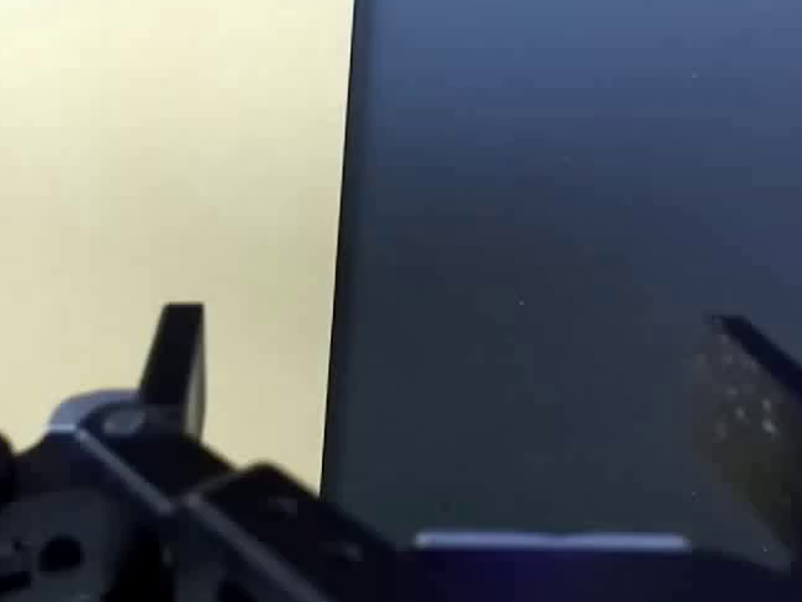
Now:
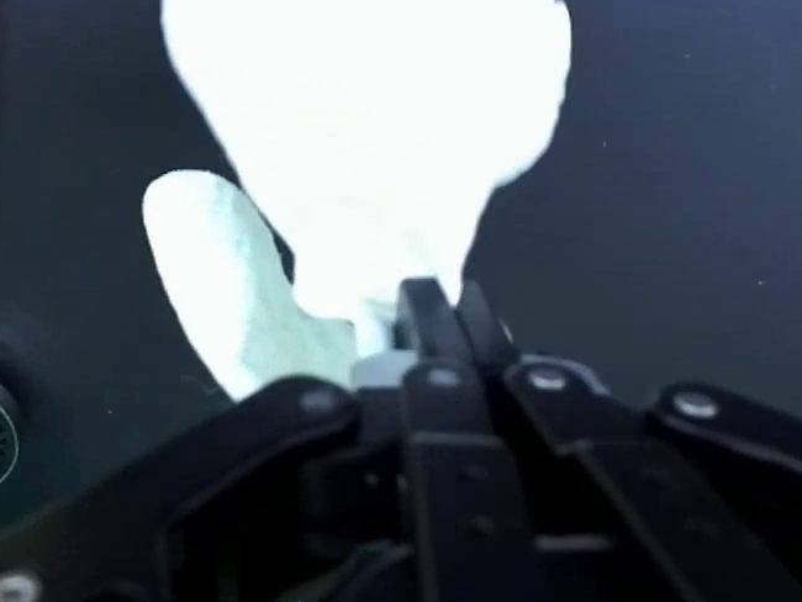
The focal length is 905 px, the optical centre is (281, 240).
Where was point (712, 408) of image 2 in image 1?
on the gripper
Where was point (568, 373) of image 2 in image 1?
on the gripper
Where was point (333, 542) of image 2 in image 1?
on the gripper
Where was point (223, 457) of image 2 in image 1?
on the gripper
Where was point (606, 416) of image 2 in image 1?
on the gripper
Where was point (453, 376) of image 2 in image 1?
on the gripper
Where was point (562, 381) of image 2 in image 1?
on the gripper
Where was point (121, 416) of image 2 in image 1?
out of view
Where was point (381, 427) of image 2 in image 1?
on the gripper
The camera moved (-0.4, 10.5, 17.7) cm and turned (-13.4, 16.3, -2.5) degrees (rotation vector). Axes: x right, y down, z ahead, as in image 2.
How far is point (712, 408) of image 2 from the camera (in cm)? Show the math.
Match in image 1: it moves with the camera, so can't triangulate
Estimated depth ≈ 11.9 cm
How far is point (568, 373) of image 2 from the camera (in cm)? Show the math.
Match in image 1: it moves with the camera, so can't triangulate
Estimated depth ≈ 13.1 cm
